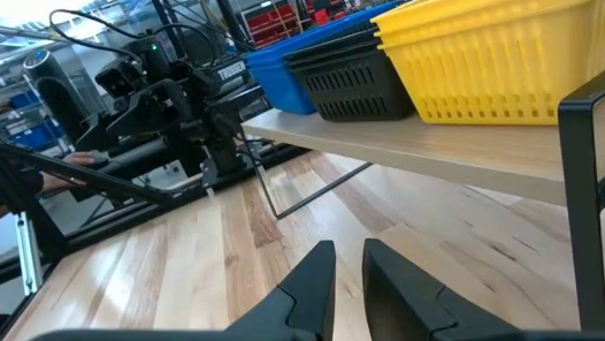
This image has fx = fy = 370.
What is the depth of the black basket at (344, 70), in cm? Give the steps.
Real size ≈ 6.7 cm
Opposite edges: (327, 41), (368, 120)
Apparent size = √((368 − 327)² + (120 − 41)²) = 89 px
Distance from the camera = focal length × real size ÷ apparent size = 370 × 6.7 ÷ 89 = 27.9 cm
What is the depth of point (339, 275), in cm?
38.3
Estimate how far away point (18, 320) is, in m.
0.537
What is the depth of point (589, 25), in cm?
15.3
